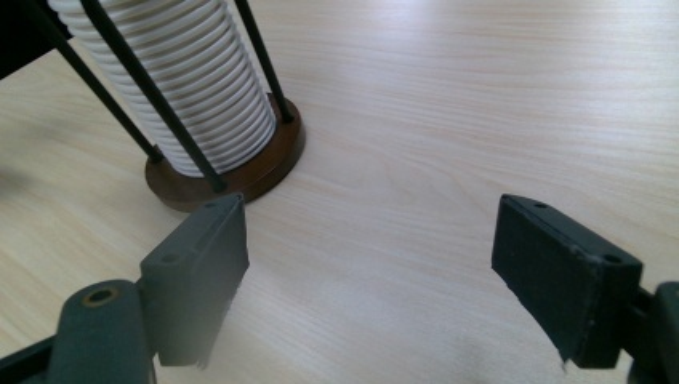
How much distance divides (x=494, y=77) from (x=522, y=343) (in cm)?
17.3

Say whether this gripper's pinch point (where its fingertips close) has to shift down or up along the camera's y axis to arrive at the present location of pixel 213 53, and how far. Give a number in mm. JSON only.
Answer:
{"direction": "up", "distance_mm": 73}

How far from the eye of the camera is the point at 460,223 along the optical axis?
16.7 cm

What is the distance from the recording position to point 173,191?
205mm

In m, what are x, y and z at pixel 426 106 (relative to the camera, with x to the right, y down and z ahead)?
(0.057, -0.056, 0.227)

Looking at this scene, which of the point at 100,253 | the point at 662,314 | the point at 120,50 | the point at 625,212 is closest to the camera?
the point at 662,314

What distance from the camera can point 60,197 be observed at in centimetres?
24.3

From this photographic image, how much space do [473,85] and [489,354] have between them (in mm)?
170

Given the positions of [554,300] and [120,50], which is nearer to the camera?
[554,300]

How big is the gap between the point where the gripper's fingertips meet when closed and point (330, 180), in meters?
0.09

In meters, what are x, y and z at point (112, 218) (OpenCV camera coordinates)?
(-0.142, 0.017, 0.218)

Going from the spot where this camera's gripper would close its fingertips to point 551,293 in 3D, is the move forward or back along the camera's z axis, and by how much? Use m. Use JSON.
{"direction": "back", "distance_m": 0.036}

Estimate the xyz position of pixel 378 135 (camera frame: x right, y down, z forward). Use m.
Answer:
(0.025, -0.035, 0.219)

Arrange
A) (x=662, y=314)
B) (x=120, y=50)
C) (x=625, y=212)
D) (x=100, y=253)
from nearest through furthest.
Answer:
(x=662, y=314)
(x=120, y=50)
(x=625, y=212)
(x=100, y=253)

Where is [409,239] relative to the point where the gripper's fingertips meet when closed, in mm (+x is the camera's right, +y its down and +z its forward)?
(25, 16, 55)

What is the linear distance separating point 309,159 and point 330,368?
12.1 cm

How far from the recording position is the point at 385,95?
24.4 centimetres

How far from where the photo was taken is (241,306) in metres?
0.16

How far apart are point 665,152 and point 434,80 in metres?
0.13

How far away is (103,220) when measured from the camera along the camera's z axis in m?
0.22

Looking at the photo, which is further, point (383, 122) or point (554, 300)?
point (383, 122)

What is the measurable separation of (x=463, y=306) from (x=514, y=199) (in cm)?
6.9

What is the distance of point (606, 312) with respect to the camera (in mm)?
66

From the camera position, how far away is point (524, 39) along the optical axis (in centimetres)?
25.5

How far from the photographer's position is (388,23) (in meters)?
0.31

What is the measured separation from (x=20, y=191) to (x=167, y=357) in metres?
0.28

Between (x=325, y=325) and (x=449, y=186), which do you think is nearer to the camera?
(x=325, y=325)
